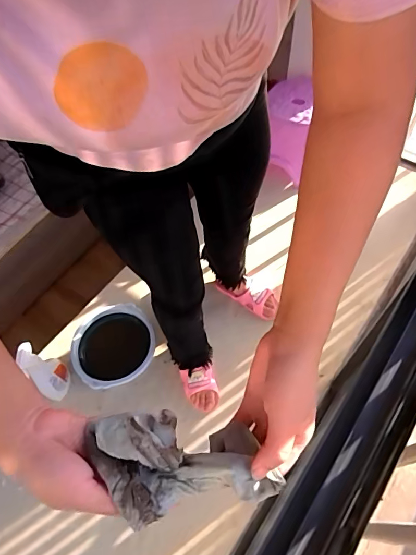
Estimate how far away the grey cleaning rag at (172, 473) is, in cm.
31.4
